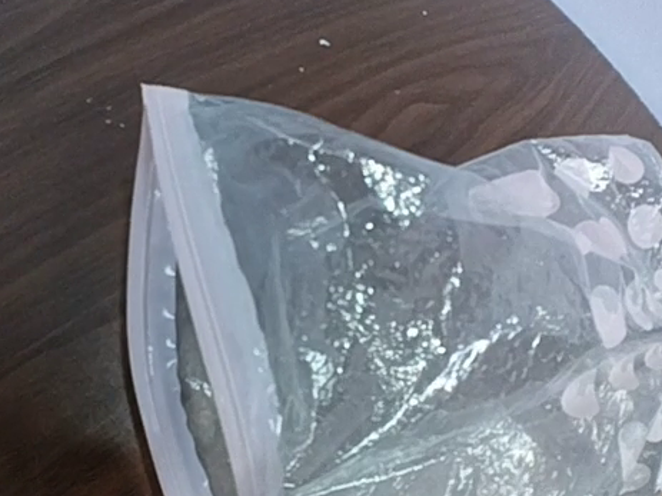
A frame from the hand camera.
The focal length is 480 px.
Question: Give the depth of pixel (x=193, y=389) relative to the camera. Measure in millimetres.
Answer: Roughly 171 millimetres.

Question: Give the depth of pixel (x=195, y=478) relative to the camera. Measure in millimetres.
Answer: Roughly 158 millimetres.

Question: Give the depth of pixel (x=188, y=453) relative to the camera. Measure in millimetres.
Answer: Roughly 161 millimetres.

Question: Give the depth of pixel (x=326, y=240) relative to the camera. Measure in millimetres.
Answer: Roughly 219 millimetres.

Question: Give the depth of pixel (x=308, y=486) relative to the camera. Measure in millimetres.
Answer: Roughly 169 millimetres.

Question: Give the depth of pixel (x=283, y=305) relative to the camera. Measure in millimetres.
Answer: Roughly 202 millimetres.

